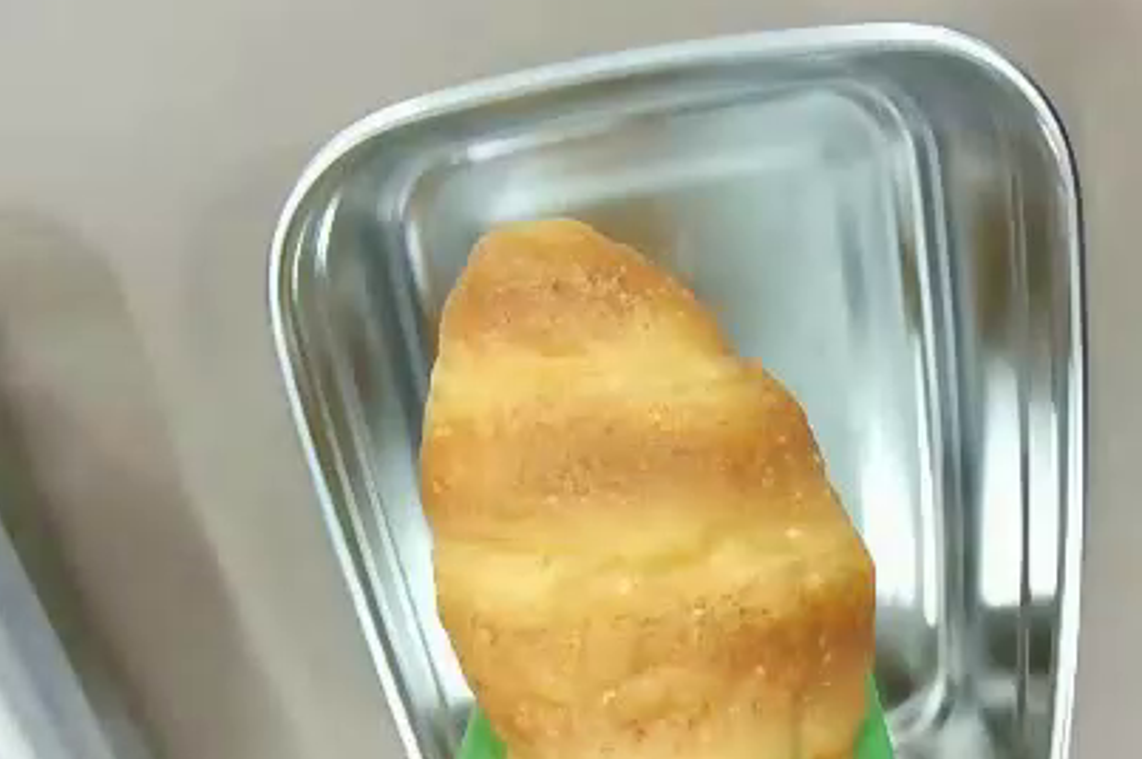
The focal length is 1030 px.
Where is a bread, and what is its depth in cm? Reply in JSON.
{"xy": [641, 548], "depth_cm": 10.5}
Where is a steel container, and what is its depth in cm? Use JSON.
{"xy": [979, 293], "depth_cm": 18.9}
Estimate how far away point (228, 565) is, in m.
0.224
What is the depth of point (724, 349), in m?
0.116
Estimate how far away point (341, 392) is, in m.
0.162
